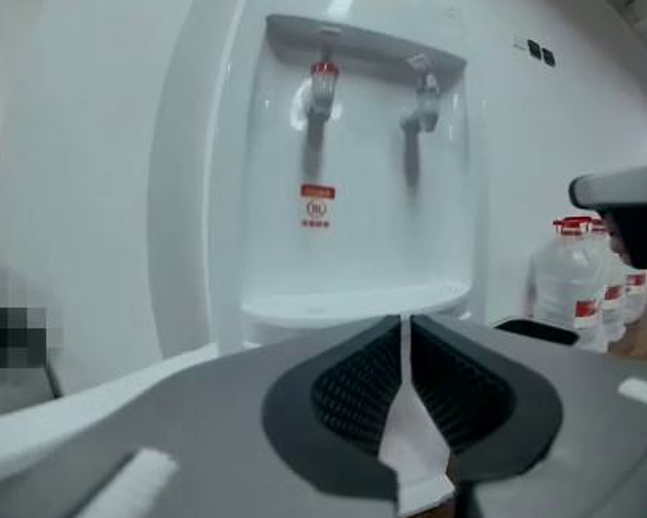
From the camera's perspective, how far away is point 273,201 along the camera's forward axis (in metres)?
0.23

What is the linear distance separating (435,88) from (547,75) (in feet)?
4.08

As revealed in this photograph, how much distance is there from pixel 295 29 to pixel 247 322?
29.5 cm

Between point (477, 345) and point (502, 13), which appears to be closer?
point (477, 345)

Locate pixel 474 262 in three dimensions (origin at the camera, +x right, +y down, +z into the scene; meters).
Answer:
(0.172, 0.011, 0.246)

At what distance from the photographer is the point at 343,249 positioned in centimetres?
25.7

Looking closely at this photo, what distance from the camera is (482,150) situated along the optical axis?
0.22 metres

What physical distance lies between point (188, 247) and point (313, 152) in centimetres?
46.1

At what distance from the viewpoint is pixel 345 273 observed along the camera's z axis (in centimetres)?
26.2

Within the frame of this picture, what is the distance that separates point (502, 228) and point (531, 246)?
0.637 feet

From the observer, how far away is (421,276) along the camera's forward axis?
0.879ft

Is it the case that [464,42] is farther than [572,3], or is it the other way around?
[572,3]

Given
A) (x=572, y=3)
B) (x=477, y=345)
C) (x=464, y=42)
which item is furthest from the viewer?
(x=572, y=3)

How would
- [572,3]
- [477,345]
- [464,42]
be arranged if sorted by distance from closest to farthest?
1. [477,345]
2. [464,42]
3. [572,3]

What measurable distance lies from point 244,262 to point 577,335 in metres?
0.81

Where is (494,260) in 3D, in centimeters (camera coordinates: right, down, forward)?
(60.8, 3.4, 73.4)

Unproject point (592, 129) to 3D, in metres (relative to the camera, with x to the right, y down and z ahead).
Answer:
(1.484, -0.651, 0.667)

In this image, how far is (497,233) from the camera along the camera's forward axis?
71.6 centimetres

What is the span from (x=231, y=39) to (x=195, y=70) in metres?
0.23

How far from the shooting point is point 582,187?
0.338 ft

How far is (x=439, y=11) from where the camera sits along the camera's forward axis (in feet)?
0.57

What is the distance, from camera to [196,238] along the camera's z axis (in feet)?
1.99
